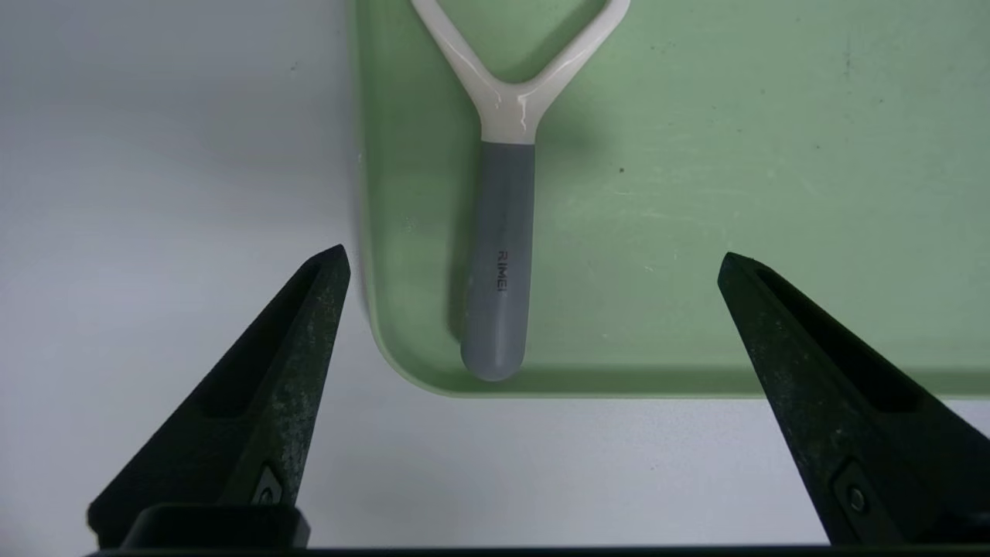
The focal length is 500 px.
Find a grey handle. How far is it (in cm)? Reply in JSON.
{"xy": [496, 319], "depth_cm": 17.1}
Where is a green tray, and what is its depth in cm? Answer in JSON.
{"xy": [764, 130], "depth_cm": 17.0}
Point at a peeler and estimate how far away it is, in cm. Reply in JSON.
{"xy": [510, 103], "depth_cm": 15.3}
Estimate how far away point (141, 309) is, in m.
0.19
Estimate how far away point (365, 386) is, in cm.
20.8
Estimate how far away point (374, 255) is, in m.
0.18
